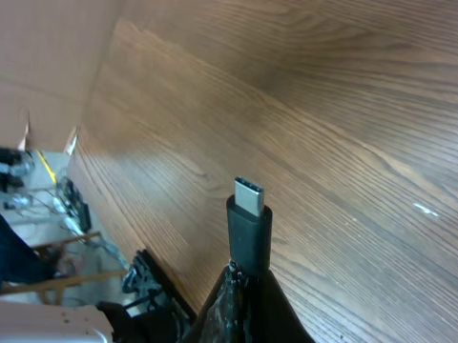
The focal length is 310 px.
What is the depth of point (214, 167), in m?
0.509
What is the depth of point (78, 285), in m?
1.906
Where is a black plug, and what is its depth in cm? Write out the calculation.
Position in the image: (249, 213)
Edges: (228, 227), (270, 227)
Size in the image = 270 - 228 = 42 px
Actual size ≈ 1.2 cm
Distance from the camera = focal length * actual size / size in the image = 310 * 1.2 / 42 = 8.9 cm
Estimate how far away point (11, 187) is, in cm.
357.9
